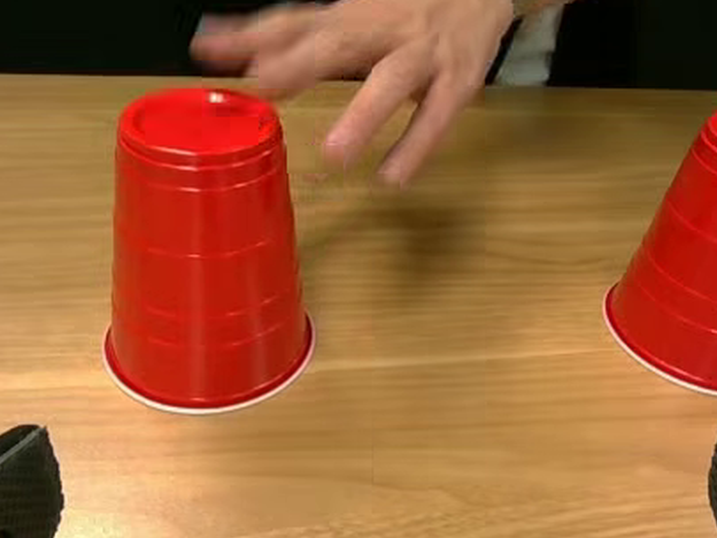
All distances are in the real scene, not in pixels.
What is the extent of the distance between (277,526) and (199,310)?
3.40 inches

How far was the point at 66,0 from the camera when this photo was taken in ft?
2.10

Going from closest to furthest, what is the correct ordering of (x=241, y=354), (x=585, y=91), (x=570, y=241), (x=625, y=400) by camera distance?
(x=241, y=354) → (x=625, y=400) → (x=570, y=241) → (x=585, y=91)

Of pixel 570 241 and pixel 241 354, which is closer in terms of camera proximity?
pixel 241 354

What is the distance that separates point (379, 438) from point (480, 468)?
0.04 metres

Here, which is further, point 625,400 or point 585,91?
point 585,91

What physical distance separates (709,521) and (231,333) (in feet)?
0.67

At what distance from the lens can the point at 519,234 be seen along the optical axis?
16.91 inches

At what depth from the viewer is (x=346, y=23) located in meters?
0.30

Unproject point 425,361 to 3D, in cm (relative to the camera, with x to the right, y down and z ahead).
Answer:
(3.2, 4.4, 33.2)

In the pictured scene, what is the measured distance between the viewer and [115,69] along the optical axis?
682 mm

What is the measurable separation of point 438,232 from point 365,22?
0.15 metres

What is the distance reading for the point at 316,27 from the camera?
30.4 centimetres

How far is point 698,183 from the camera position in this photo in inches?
12.07

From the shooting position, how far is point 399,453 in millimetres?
287

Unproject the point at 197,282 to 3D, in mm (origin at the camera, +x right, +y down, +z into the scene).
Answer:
(-62, 5, 272)

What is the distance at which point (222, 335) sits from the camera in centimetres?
28.7

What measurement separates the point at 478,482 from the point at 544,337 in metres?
0.10

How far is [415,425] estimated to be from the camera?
300 mm

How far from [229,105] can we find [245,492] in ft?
0.50

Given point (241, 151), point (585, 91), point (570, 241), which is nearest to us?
point (241, 151)

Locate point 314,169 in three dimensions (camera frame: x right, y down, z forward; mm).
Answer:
(-30, -69, 478)
